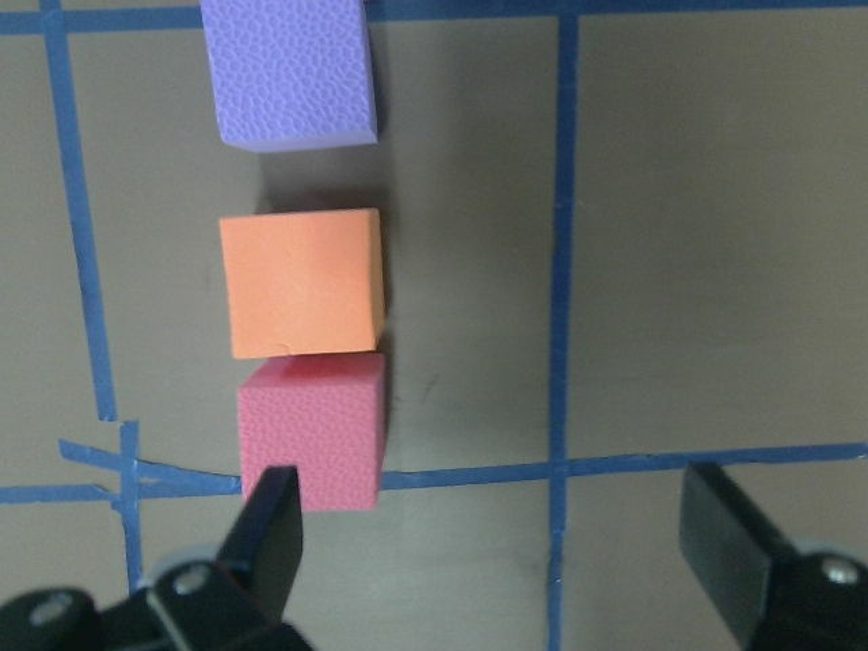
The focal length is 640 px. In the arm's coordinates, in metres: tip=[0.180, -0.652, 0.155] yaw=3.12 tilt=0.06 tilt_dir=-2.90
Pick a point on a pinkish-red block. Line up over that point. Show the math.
Pinkish-red block: pixel (312, 410)
Where the gripper would land: (454, 333)
Error right in the picture ≈ -0.067 m
Error up in the picture ≈ -0.020 m
Picture right, in the arm's axes = (cos(yaw), sin(yaw)) = (cos(3.12), sin(3.12)) = (-1.000, 0.022)
Picture up, in the arm's axes = (-sin(yaw), cos(yaw)) = (-0.022, -1.000)
Move = error right × picture right + error up × picture up = -0.067 × (-1.000, 0.022) + (-0.020) × (-0.022, -1.000) = (0.067, 0.019) m
New position = tip + move = (0.180, -0.652) + (0.067, 0.019) = (0.247, -0.633) m
Length of the move = √(0.067² + 0.019²) = 0.070 m
Lined up already (within 0.02 m)? 0.070 ≥ 0.02, so no
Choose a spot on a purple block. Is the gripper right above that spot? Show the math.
Purple block: pixel (290, 60)
Where the gripper would land: (454, 333)
Error right in the picture ≈ -0.064 m
Error up in the picture ≈ 0.122 m
Picture right, in the arm's axes = (cos(yaw), sin(yaw)) = (cos(3.12), sin(3.12)) = (-1.000, 0.022)
Picture up, in the arm's axes = (-sin(yaw), cos(yaw)) = (-0.022, -1.000)
Move = error right × picture right + error up × picture up = -0.064 × (-1.000, 0.022) + 0.122 × (-0.022, -1.000) = (0.061, -0.123) m
New position = tip + move = (0.180, -0.652) + (0.061, -0.123) = (0.241, -0.775) m
Length of the move = √(0.061² + (-0.123)²) = 0.137 m
Lined up (within 0.02 m)? 0.137 ≥ 0.02, so no
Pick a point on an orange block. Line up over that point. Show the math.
Orange block: pixel (303, 270)
Where the gripper would land: (454, 333)
Error right in the picture ≈ -0.066 m
Error up in the picture ≈ 0.042 m
Picture right, in the arm's axes = (cos(yaw), sin(yaw)) = (cos(3.12), sin(3.12)) = (-1.000, 0.022)
Picture up, in the arm's axes = (-sin(yaw), cos(yaw)) = (-0.022, -1.000)
Move = error right × picture right + error up × picture up = -0.066 × (-1.000, 0.022) + 0.042 × (-0.022, -1.000) = (0.065, -0.043) m
New position = tip + move = (0.180, -0.652) + (0.065, -0.043) = (0.245, -0.695) m
Length of the move = √(0.065² + (-0.043)²) = 0.078 m
Lined up already (within 0.02 m)? 0.078 ≥ 0.02, so no
